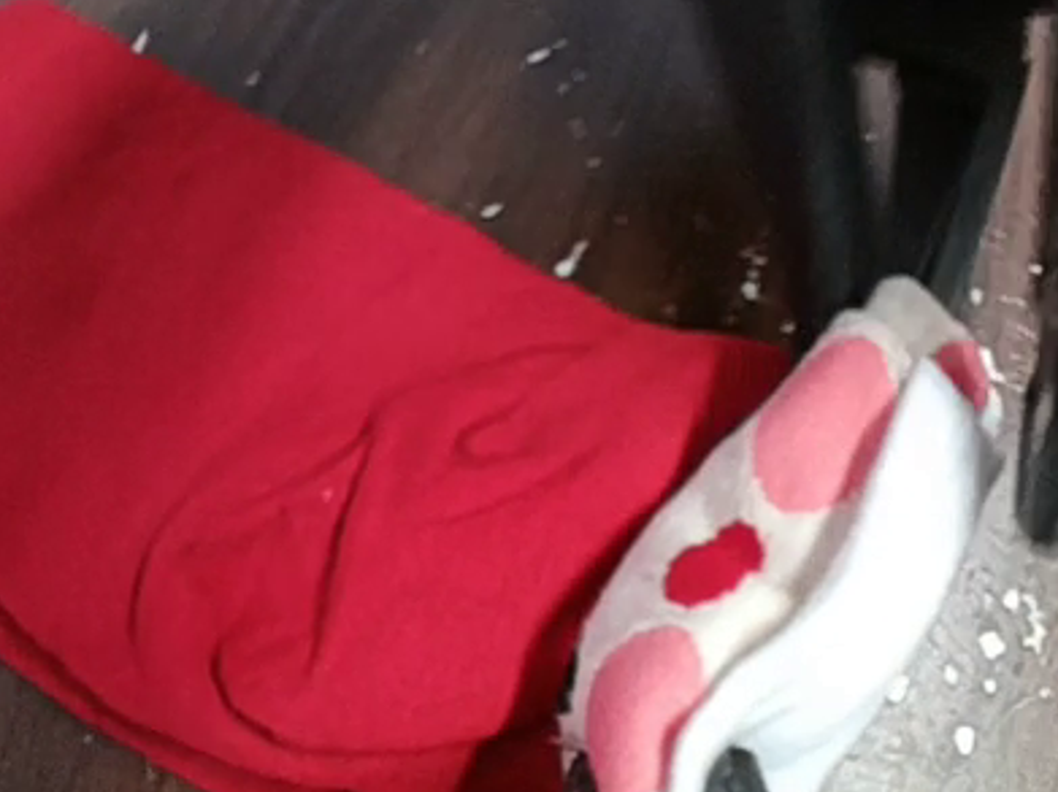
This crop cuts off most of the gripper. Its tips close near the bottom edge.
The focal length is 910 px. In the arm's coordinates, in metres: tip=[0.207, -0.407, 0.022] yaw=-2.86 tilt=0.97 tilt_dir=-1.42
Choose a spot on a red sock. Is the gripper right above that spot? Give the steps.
Red sock: at (269, 466)
Where the gripper would land: (641, 789)
Gap right in the picture: about -0.050 m
Gap up in the picture: about 0.036 m
Picture right, in the arm's axes = (cos(yaw), sin(yaw)) = (cos(-2.86), sin(-2.86)) = (-0.961, -0.278)
Picture up, in the arm's axes = (-sin(yaw), cos(yaw)) = (0.278, -0.961)
Move = gap right * picture right + gap up * picture up = -0.050 * (-0.961, -0.278) + 0.036 * (0.278, -0.961) = (0.058, -0.021) m
Goal = tip + move = (0.207, -0.407) + (0.058, -0.021) = (0.265, -0.428) m
Length of the move = sqrt(0.058^2 + (-0.021)^2) = 0.062 m
Lined up (within 0.02 m)? 0.062 >= 0.02, so no
